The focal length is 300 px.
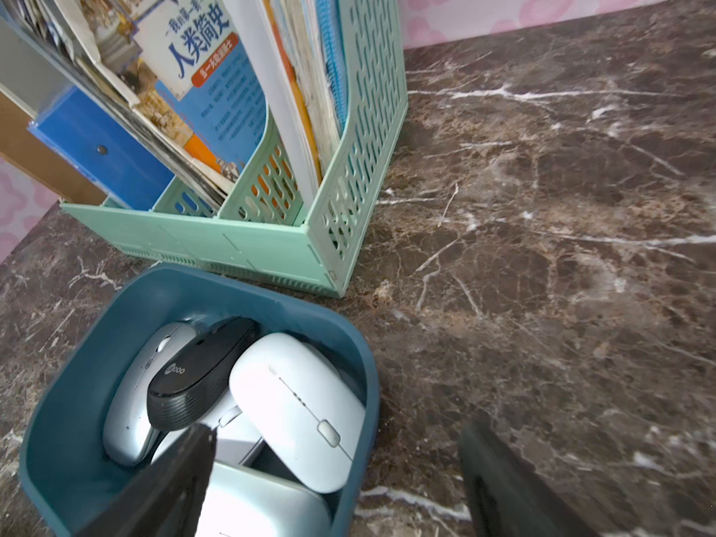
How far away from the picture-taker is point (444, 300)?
0.801 ft

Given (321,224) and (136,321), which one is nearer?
(321,224)

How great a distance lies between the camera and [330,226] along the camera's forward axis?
23.1 centimetres

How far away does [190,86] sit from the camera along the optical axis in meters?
0.227

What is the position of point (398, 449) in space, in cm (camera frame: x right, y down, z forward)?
(2.6, 11.1, 20.0)

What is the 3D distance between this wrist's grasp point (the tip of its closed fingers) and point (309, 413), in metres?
0.101

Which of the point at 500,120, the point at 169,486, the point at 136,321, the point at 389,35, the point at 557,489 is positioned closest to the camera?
the point at 169,486

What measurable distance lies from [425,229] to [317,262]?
0.371 ft

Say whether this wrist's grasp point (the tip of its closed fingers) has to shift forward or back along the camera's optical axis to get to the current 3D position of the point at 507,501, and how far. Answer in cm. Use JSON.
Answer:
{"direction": "back", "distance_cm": 2.1}

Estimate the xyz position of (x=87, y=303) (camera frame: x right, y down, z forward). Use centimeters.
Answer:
(-34.4, 4.2, 35.2)

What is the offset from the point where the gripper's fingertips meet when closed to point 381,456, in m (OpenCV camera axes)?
(0.023, 0.064, 0.105)

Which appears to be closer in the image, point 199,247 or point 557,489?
point 557,489

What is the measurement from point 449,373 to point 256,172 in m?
0.216

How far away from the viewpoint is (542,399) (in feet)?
0.648

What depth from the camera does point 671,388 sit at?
0.616ft

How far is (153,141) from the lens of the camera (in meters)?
0.208

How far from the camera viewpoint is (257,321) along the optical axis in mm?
255

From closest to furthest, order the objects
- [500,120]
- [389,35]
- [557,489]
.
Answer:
1. [557,489]
2. [389,35]
3. [500,120]

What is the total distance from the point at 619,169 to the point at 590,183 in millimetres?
24

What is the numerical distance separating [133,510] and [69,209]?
1.277 feet

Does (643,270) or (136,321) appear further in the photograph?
(136,321)

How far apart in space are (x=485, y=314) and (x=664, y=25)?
1.194 ft

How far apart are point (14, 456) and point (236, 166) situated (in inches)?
13.56

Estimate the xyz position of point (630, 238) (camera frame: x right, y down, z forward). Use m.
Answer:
(0.195, -0.020, 0.237)

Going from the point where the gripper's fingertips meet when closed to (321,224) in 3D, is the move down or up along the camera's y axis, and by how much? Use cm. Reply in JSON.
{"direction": "up", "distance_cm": 8.0}

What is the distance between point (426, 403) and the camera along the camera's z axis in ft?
0.689

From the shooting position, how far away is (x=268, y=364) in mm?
203
